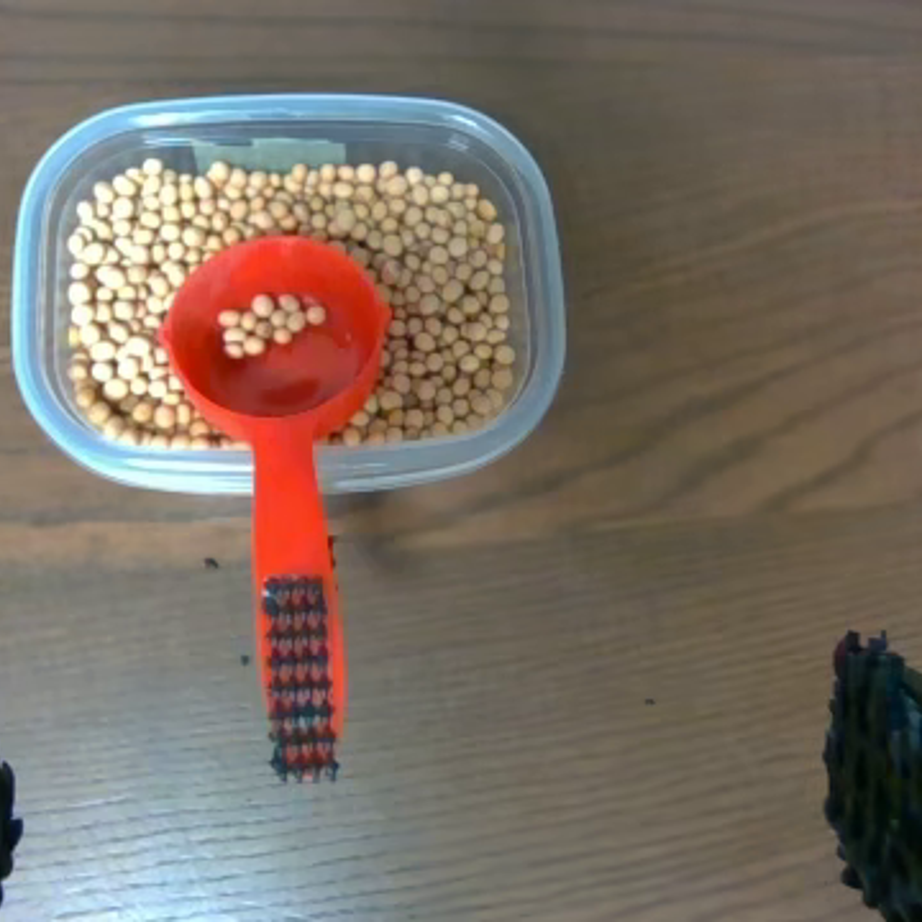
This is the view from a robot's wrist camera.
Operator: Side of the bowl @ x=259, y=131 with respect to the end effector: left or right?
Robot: Left, as far as I can tell.
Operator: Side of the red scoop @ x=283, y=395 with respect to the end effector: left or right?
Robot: Left, as far as I can tell.
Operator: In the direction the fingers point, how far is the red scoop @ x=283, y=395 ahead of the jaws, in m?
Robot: 0.170 m.
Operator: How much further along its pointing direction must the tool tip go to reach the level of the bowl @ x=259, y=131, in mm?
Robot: The bowl @ x=259, y=131: 204 mm.
